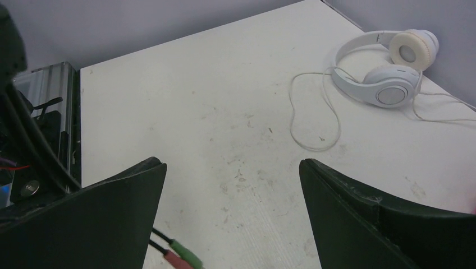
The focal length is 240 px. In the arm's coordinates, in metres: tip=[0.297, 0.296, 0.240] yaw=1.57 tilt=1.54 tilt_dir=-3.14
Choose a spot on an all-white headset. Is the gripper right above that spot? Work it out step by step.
All-white headset: pixel (381, 84)
Where the gripper would land: (247, 253)
Gap right in the picture ≈ 0.244 m
Gap up in the picture ≈ 0.249 m
Picture right, in the arm's axes = (cos(yaw), sin(yaw)) = (cos(1.57), sin(1.57)) = (0.001, 1.000)
Picture up, in the arm's axes = (-sin(yaw), cos(yaw)) = (-1.000, 0.001)
Move = gap right × picture right + gap up × picture up = 0.244 × (0.001, 1.000) + 0.249 × (-1.000, 0.001) = (-0.249, 0.244) m
Target = tip + move = (0.297, 0.296) + (-0.249, 0.244) = (0.048, 0.540) m
Length of the move = √((-0.249)² + 0.244²) = 0.349 m
Lined up (within 0.02 m)? 0.349 ≥ 0.02, so no
